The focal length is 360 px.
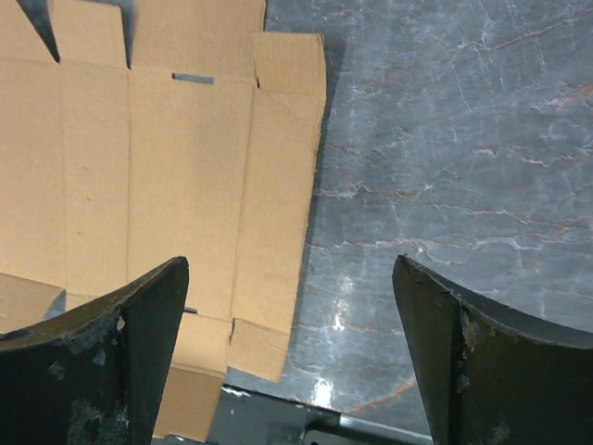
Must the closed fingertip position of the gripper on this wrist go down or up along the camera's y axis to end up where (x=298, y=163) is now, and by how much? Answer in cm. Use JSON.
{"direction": "up", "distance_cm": 5.9}

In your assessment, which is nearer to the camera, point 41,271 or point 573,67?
point 573,67

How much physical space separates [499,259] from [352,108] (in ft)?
0.48

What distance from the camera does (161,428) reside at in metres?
0.27

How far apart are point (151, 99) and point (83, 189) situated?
89 mm

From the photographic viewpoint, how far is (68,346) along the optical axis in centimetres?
7.1

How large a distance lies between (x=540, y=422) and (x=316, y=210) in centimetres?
20.2

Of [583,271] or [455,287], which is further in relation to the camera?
[583,271]

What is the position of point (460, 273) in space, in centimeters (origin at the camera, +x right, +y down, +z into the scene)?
(12.0, 3.6, 26.0)

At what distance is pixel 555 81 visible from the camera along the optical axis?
0.22m

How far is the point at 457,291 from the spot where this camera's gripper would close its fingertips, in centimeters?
6.7

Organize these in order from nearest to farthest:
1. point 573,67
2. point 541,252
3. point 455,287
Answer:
1. point 455,287
2. point 573,67
3. point 541,252

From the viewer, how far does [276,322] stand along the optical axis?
10.92 inches

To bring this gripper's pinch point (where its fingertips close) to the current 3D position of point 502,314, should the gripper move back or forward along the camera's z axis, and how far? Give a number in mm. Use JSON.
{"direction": "back", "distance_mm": 62}

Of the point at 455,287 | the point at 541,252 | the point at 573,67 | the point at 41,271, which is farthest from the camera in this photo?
the point at 41,271

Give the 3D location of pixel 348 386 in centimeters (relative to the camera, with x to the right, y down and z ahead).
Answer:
(4.4, 13.2, 29.2)

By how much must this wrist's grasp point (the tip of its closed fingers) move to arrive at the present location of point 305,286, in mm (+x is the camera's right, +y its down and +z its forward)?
(10, 29, 126)

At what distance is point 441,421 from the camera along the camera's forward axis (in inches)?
4.12

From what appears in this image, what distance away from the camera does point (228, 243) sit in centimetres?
27.3

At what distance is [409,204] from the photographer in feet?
0.83

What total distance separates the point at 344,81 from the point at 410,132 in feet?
0.18

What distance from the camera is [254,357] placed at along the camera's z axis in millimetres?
279

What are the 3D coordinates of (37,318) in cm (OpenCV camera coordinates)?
(-22.2, 8.2, 30.9)

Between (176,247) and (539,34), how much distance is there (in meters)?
0.28

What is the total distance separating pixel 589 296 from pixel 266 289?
0.759 ft

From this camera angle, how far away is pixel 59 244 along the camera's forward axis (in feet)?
0.95
